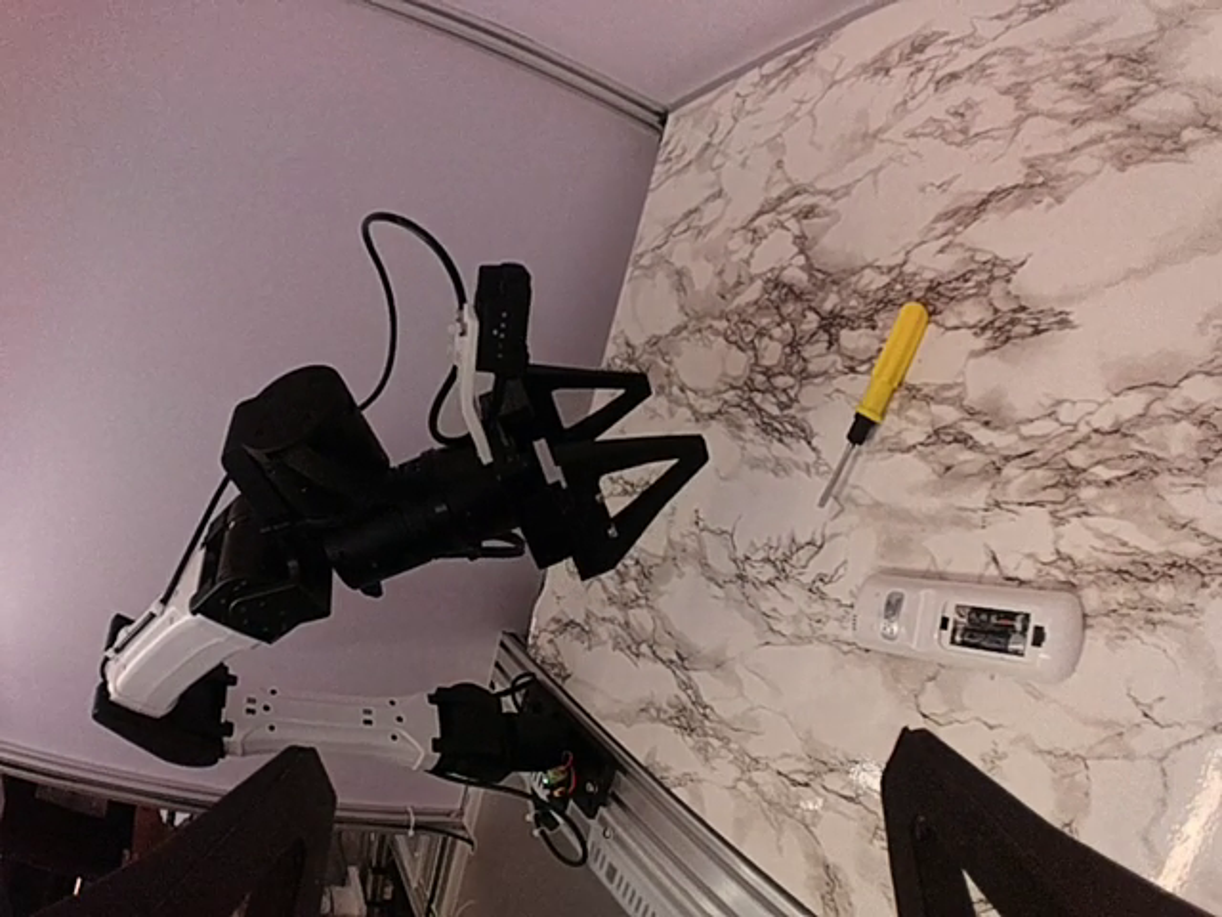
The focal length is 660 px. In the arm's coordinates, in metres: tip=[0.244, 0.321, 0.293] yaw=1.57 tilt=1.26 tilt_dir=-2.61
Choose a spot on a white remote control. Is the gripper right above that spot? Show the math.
White remote control: at (1020, 631)
Going straight down, the gripper lands at: (1116, 711)
Error right in the image ≈ -0.037 m
Error up in the image ≈ 0.051 m
Image right, in the arm's axes = (cos(yaw), sin(yaw)) = (cos(1.57), sin(1.57)) = (0.001, 1.000)
Image up, in the arm's axes = (-sin(yaw), cos(yaw)) = (-1.000, 0.001)
Move = error right * image right + error up * image up = -0.037 * (0.001, 1.000) + 0.051 * (-1.000, 0.001) = (-0.051, -0.037) m
Goal = tip + move = (0.244, 0.321) + (-0.051, -0.037) = (0.193, 0.284) m
Length of the move = sqrt((-0.051)^2 + (-0.037)^2) = 0.063 m
Lined up (within 0.02 m)? 0.063 >= 0.02, so no
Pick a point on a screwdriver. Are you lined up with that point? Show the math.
Screwdriver: at (905, 335)
Going straight down, the gripper lands at: (1116, 711)
Error right in the image ≈ -0.062 m
Error up in the image ≈ 0.248 m
Image right, in the arm's axes = (cos(yaw), sin(yaw)) = (cos(1.57), sin(1.57)) = (0.001, 1.000)
Image up, in the arm's axes = (-sin(yaw), cos(yaw)) = (-1.000, 0.001)
Move = error right * image right + error up * image up = -0.062 * (0.001, 1.000) + 0.248 * (-1.000, 0.001) = (-0.248, -0.062) m
Goal = tip + move = (0.244, 0.321) + (-0.248, -0.062) = (-0.004, 0.259) m
Length of the move = sqrt((-0.248)^2 + (-0.062)^2) = 0.256 m
Lined up (within 0.02 m)? 0.256 >= 0.02, so no
